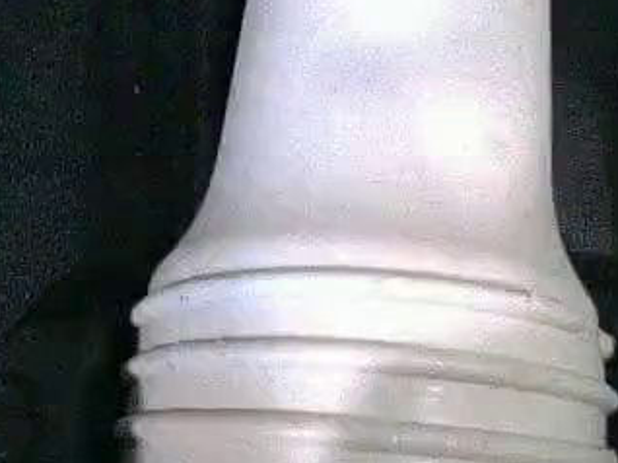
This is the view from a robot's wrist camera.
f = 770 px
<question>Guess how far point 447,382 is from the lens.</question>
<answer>6.5 cm.</answer>
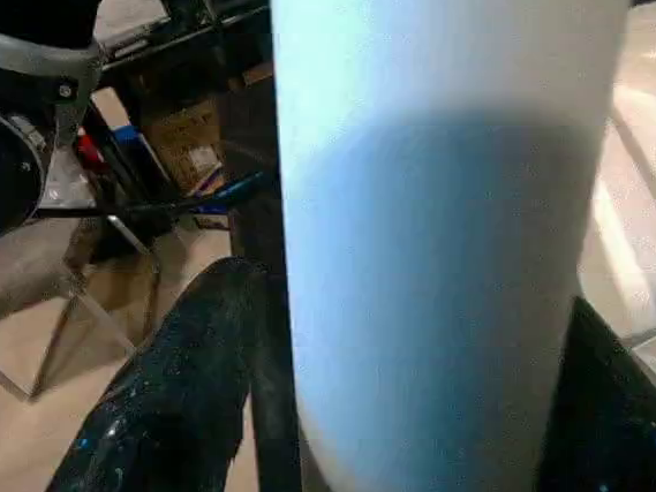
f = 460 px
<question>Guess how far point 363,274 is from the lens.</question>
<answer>5.6 cm.</answer>
